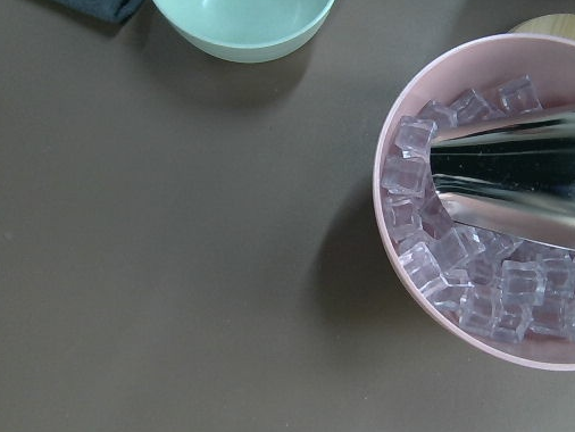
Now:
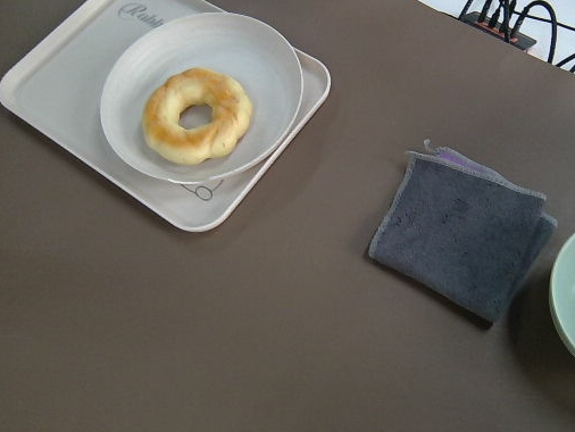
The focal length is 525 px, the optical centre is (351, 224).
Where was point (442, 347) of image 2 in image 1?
[62, 56]
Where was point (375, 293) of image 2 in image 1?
out of view
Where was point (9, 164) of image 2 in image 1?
out of view
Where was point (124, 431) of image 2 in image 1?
out of view
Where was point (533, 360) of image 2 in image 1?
[161, 60]
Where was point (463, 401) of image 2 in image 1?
[83, 106]
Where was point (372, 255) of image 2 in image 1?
out of view
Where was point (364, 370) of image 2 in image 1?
out of view
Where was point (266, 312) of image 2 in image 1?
out of view
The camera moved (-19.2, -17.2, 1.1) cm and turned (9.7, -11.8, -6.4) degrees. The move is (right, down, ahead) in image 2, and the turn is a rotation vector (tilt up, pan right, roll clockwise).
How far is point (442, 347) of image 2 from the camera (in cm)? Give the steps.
In image 1: (62, 56)
Lens distortion: small
Without the rotation = (62, 56) rotated by (-9.7, 11.8, 6.4) degrees = (211, 138)
Disparity in x = 211 - 442 = -231 px
Pixels from centre = 211 - 351 = -140 px
Depth = (focal length × move right - pixels from centre × move ahead) / disparity = (525 × (-19.2) - (-140) × 1.1) / (-231) = (-10080 - (-154)) / (-231) = -9926 / (-231) = 43.0 cm
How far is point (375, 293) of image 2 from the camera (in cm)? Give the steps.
In image 1: out of view, so can't triangulate
Depth by eye ≈ 44.9 cm
